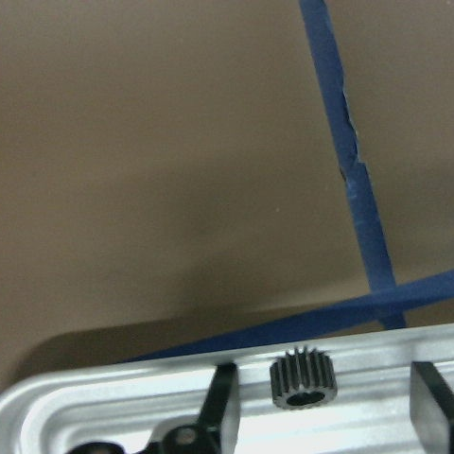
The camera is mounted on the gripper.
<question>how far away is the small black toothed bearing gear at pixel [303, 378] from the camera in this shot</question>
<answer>Around 13.8 cm</answer>
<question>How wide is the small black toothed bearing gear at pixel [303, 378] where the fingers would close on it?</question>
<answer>Around 2.1 cm</answer>
